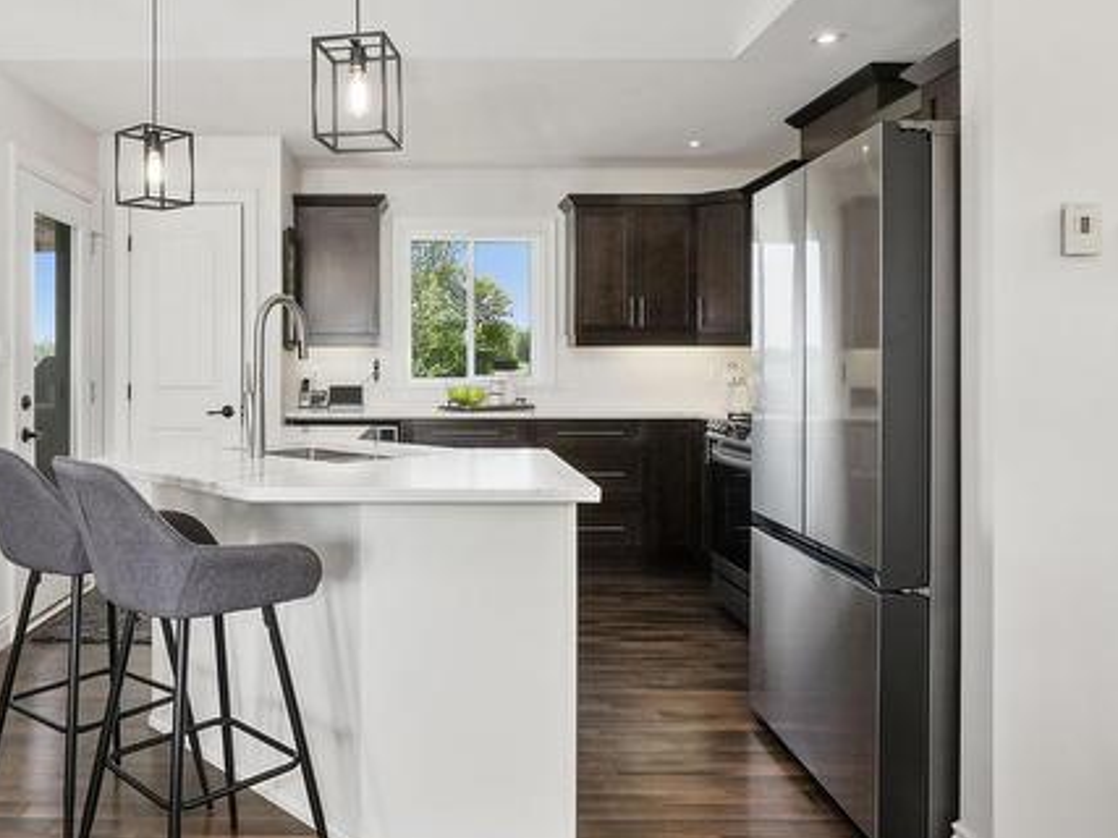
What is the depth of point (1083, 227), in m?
2.11
